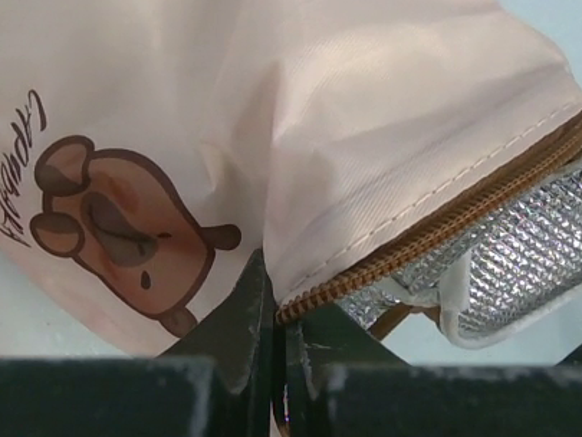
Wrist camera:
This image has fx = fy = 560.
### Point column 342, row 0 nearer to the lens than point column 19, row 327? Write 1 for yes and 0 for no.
1

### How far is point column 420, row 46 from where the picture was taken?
0.121 m

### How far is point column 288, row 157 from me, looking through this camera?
0.110 m

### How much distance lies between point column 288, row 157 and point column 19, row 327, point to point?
0.206 m

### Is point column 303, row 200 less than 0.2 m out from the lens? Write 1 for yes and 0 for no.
1

